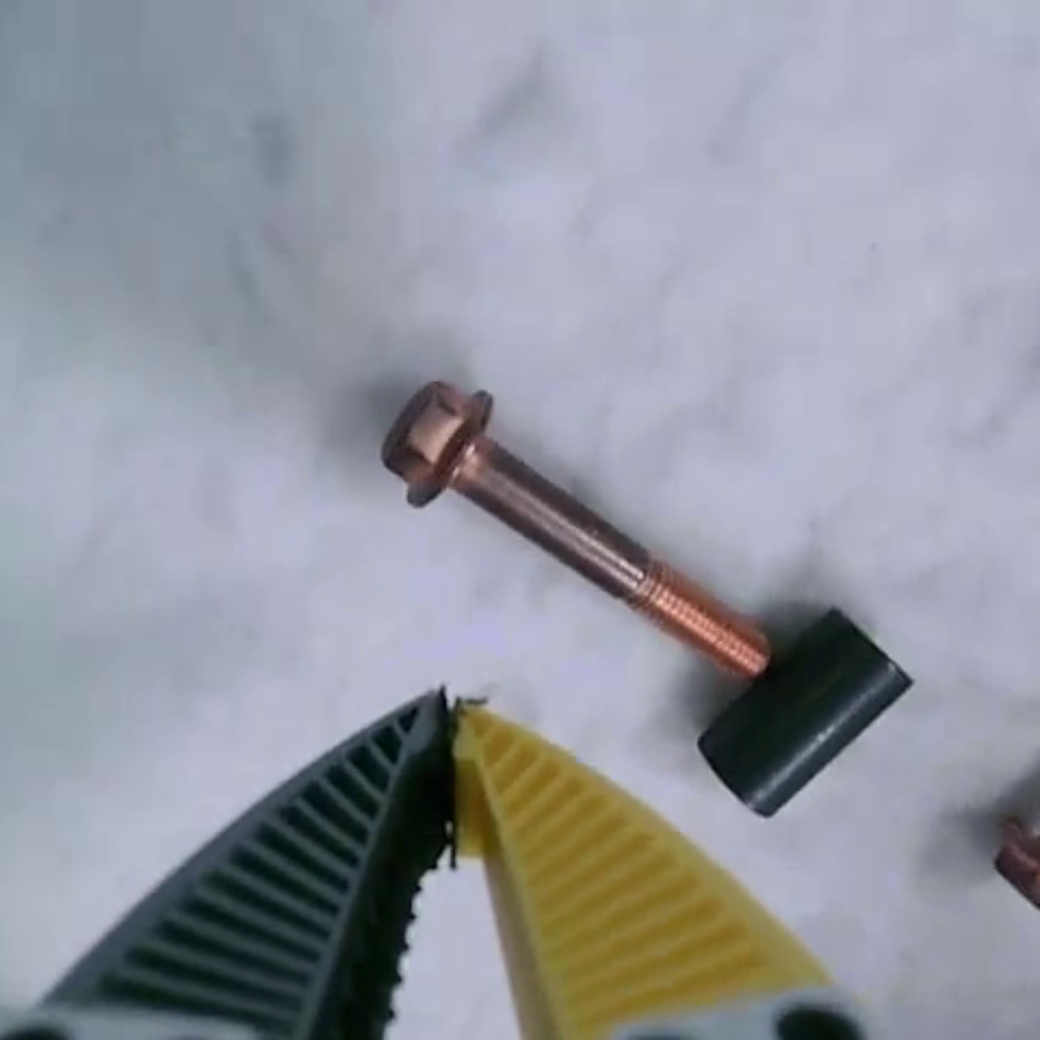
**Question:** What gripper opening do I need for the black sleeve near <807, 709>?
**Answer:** 1.8 centimeters

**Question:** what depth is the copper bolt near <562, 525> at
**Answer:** 15.6 centimeters

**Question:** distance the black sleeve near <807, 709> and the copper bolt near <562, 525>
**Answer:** 5.2 centimeters

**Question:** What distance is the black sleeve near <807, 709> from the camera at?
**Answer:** 16.3 centimeters

